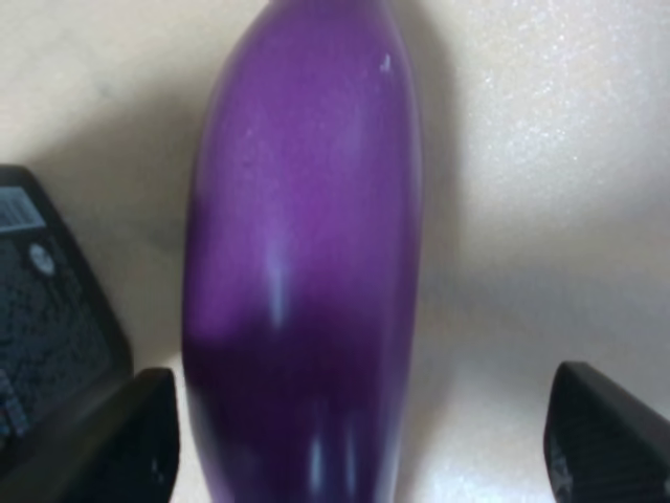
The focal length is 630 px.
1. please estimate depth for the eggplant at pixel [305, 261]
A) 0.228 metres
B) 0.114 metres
B
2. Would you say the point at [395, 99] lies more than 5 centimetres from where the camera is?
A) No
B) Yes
B
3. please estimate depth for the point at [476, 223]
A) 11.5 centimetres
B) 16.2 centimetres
B
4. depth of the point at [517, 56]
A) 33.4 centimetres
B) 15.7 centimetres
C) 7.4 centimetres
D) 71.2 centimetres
B
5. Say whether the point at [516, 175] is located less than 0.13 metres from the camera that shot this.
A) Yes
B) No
B
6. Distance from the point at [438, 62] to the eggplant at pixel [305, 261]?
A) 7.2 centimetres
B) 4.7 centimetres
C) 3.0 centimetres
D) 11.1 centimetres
A
